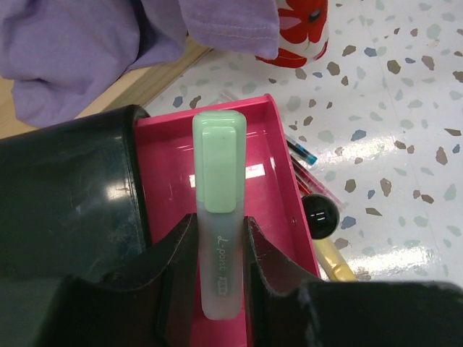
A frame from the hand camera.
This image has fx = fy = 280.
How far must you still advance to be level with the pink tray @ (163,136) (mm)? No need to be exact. 75 millimetres forward.
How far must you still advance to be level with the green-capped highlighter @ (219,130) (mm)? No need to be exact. 13 millimetres forward.
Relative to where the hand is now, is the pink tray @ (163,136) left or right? Left, no doubt.
